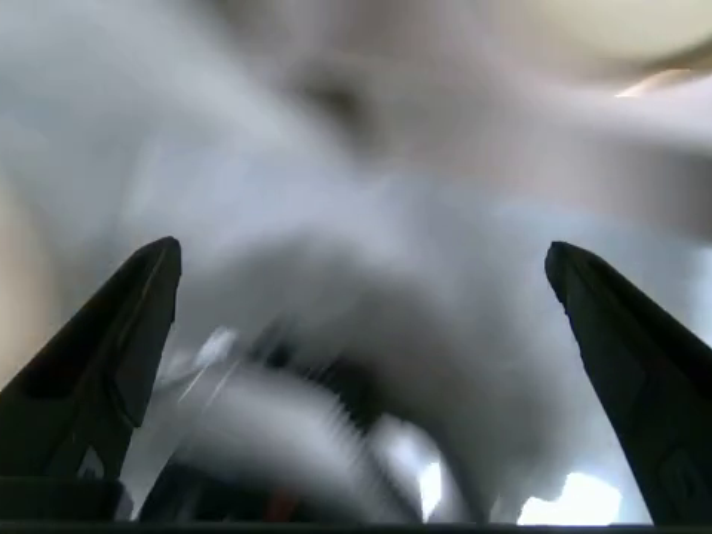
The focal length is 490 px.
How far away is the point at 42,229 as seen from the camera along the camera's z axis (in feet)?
2.17

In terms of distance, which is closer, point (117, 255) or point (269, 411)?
point (269, 411)

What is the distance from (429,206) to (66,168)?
513mm

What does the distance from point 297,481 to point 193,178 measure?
0.48m

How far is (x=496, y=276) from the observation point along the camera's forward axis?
62.7 cm

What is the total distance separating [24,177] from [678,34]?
0.72m

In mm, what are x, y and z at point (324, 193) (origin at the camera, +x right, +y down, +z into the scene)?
(-45, -103, 681)

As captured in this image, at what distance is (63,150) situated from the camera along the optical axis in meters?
0.66

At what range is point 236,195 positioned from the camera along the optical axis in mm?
722

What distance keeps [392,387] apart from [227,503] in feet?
0.89

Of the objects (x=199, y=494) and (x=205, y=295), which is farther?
(x=205, y=295)

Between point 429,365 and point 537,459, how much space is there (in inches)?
6.88

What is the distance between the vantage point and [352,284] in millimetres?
681

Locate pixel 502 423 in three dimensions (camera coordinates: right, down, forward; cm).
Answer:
(18.8, 20.3, 63.8)

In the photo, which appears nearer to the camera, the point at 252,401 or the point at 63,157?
the point at 252,401

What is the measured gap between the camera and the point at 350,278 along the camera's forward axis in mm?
681

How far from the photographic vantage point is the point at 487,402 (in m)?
0.64

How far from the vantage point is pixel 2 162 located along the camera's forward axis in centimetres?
61.5

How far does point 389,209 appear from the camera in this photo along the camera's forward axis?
2.160 feet

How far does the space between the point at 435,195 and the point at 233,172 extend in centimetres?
30.0

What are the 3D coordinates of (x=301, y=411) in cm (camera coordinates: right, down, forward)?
(-5.2, 13.7, 45.7)
